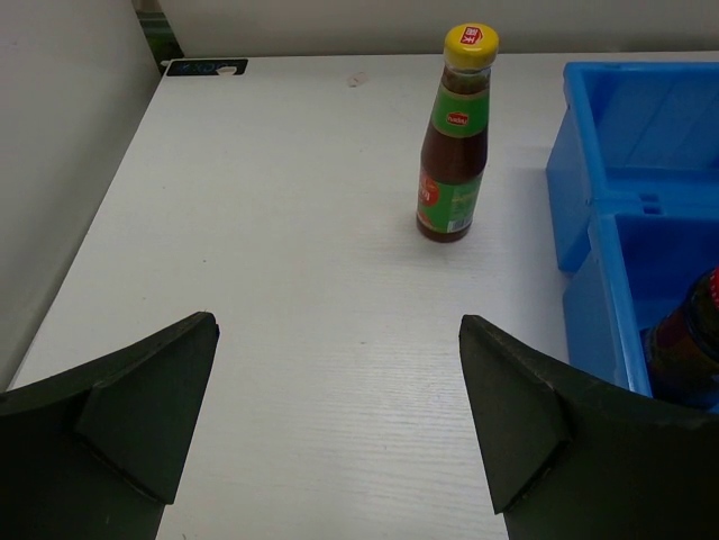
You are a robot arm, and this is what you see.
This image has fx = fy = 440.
Q1. How far away along the pointing direction is the blue bin at <633, 169> from the gripper fingertips in m? Return JSON.
A1. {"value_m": 0.281}

Q2. The sauce bottle at <453, 160> right of the gripper? Return JSON.
A2. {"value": true}

Q3. After going 0.083 m forward, am I still short of the sauce bottle at <453, 160>? Return JSON.
A3. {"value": true}

